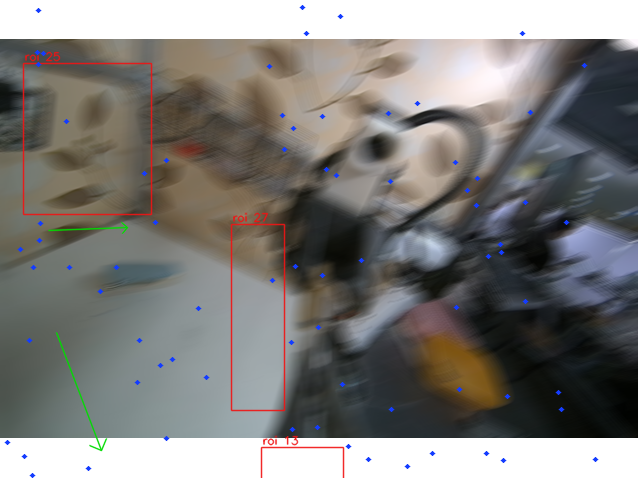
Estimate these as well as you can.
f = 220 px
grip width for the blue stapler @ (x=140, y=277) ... 6.9 centimeters
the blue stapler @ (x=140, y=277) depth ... 54.9 centimeters
